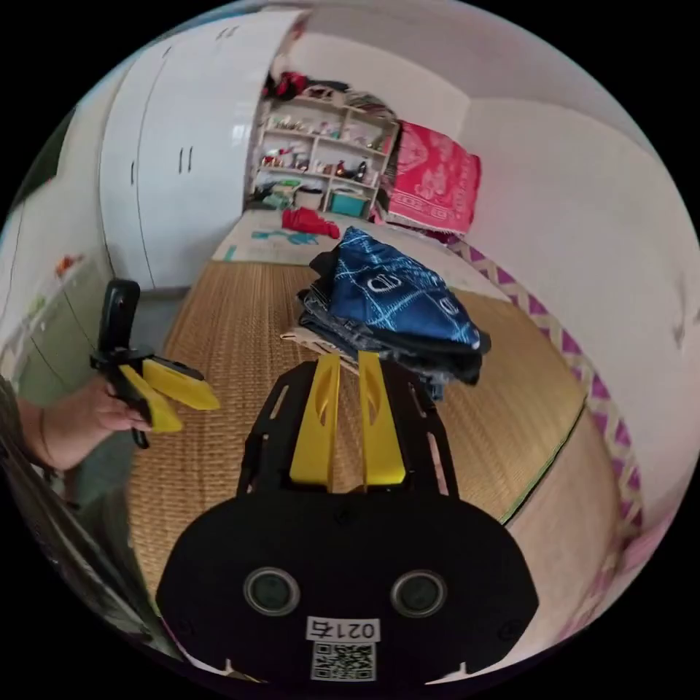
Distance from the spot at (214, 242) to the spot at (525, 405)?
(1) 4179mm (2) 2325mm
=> (2) 2325mm
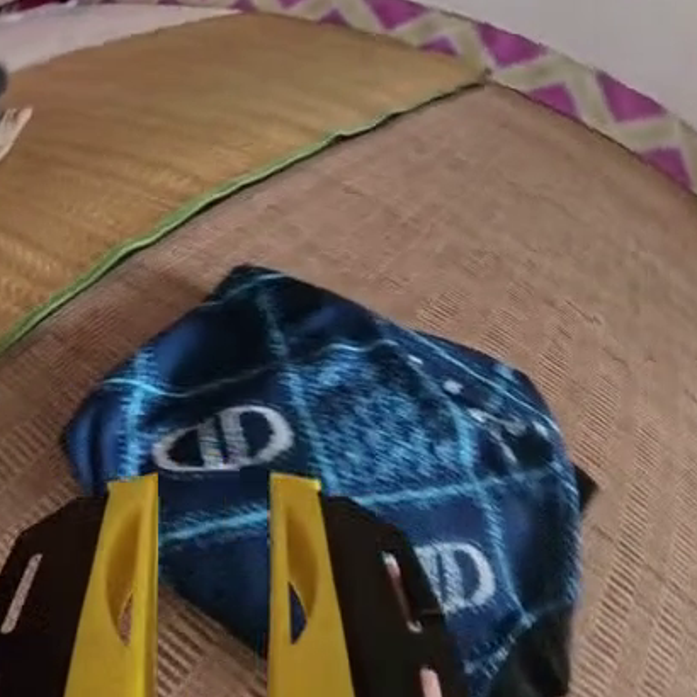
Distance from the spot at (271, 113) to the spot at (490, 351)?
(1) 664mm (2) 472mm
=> (1) 664mm
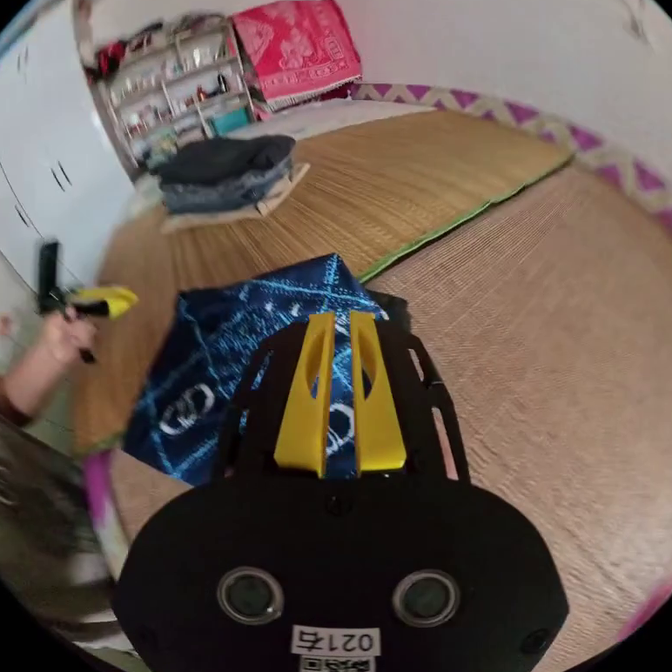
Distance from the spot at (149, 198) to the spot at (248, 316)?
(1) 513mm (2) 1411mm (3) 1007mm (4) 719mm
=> (2) 1411mm
